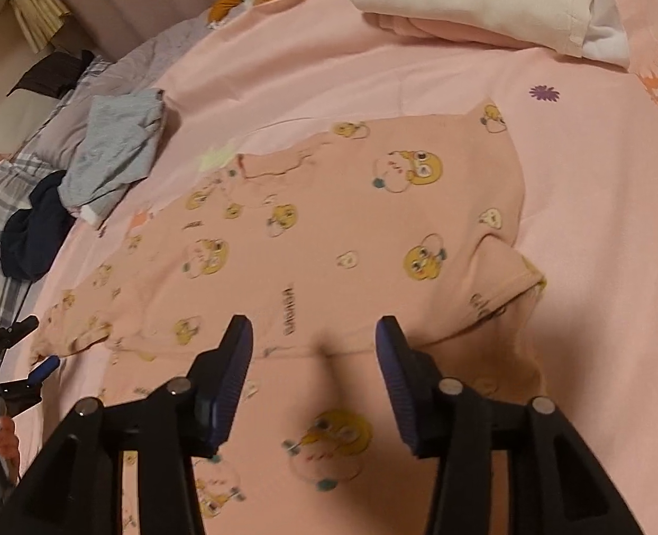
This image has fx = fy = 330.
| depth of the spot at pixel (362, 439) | 6 inches |
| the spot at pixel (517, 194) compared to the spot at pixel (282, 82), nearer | the spot at pixel (517, 194) |
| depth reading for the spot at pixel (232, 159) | 13 inches |
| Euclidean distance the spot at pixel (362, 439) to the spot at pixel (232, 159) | 12 inches |
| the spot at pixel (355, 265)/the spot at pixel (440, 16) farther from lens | the spot at pixel (440, 16) |
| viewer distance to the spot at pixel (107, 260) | 14 inches |
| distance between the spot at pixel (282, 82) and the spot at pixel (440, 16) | 9 inches |
